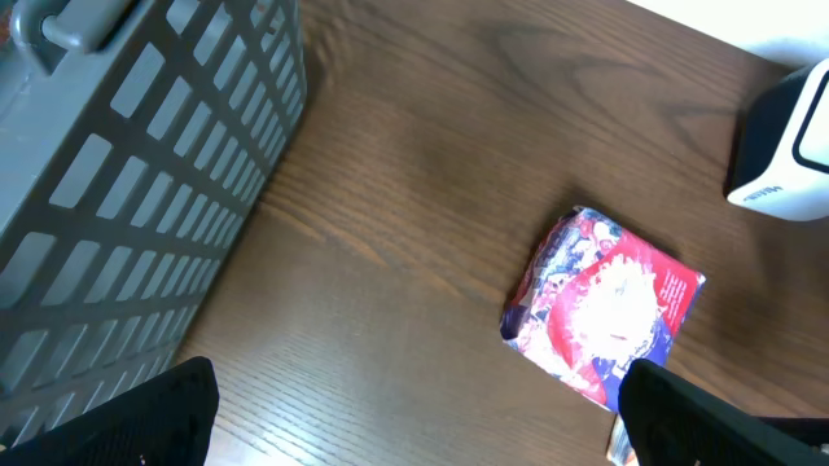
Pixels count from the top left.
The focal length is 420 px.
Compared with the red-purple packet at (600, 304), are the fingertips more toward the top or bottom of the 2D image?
Bottom.
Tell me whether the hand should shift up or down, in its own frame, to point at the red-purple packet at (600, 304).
Down.
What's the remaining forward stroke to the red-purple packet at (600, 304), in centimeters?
19.5 centimeters.
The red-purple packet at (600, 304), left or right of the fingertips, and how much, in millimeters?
Right by 141 millimeters.
